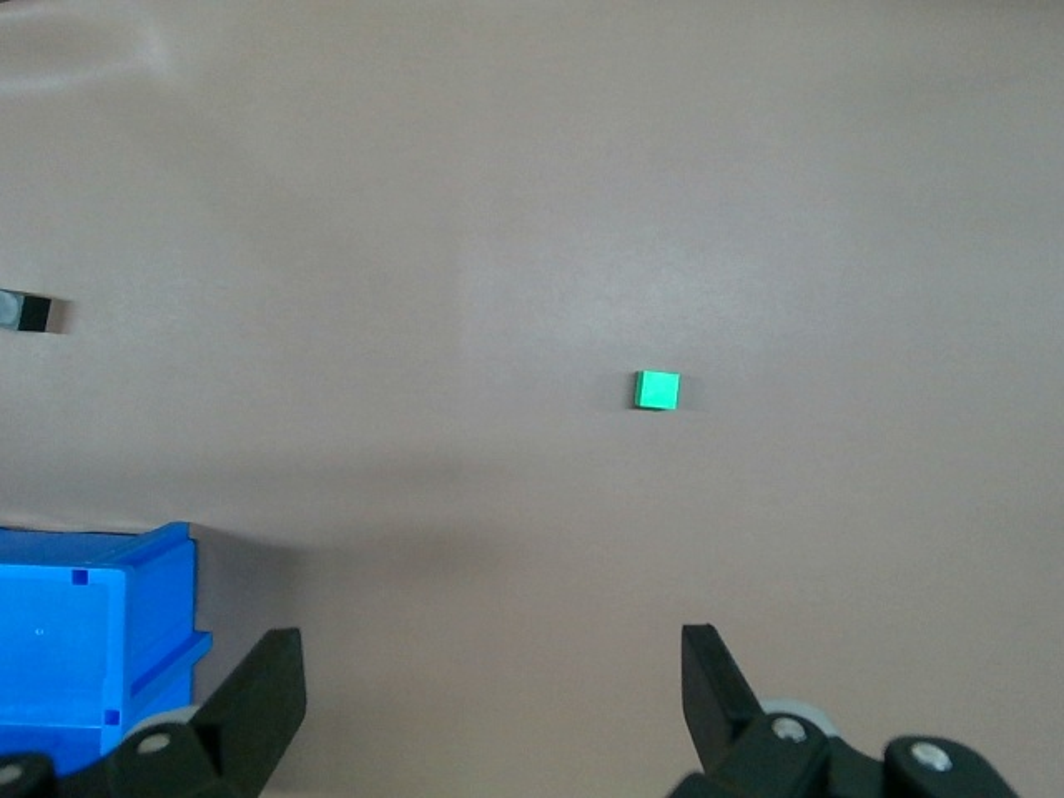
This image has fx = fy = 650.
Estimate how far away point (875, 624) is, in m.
0.671
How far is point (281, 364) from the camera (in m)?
0.659
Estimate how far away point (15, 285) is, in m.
0.654
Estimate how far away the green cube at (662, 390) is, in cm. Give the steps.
True size ≈ 4.2 cm
Opposite edges: (635, 390), (679, 390)
Size in pixels = 679 - 635 = 44 px
Depth = focal length · true size / size in pixels = 650 · 4.2 / 44 = 62.0 cm
